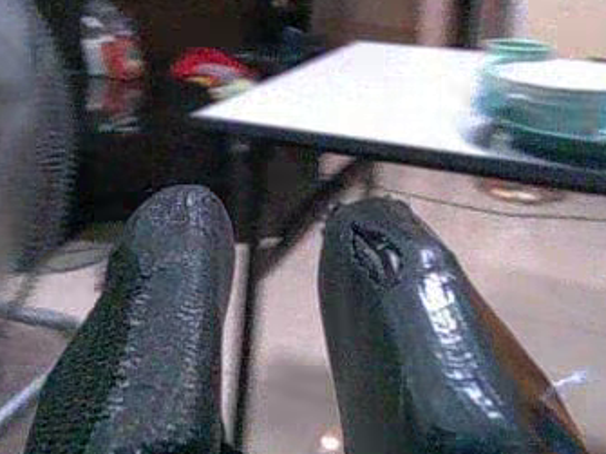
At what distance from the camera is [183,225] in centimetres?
8.5

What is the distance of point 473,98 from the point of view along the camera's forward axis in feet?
3.07

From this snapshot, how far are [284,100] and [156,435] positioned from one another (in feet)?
2.82

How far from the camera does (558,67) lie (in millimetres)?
828

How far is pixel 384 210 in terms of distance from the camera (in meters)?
0.09

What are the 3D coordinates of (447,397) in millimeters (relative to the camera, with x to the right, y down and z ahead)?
(12, 14, 63)

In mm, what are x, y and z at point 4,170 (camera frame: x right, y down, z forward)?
(-285, -52, 677)

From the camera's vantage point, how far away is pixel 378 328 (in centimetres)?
7.2

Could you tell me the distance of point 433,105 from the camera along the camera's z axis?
0.91 m

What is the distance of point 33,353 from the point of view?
79.3 centimetres

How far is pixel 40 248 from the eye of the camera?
77.4 centimetres

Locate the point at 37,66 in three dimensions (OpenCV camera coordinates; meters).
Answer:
(-0.264, -0.159, 0.701)

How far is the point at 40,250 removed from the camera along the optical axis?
0.77 metres
